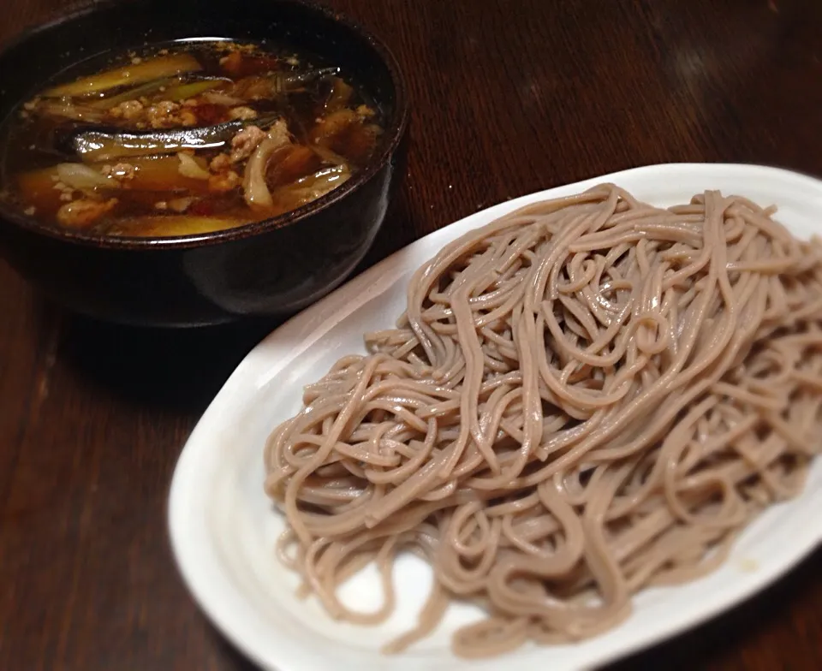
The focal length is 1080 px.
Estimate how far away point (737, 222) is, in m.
0.329
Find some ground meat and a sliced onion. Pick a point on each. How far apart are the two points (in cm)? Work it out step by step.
Ground meat: pixel (84, 212), depth ≈ 32.8 cm
Sliced onion: pixel (261, 167), depth ≈ 34.1 cm
Offset across the image ≈ 5.4 cm
Depth offset = 34.1 − 32.8 = 1.3 cm
Total distance = √(offset across the image² + depth offset²) = √(5.4² + 1.3²) = 5.6 cm
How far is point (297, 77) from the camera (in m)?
0.373
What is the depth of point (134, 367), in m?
0.347
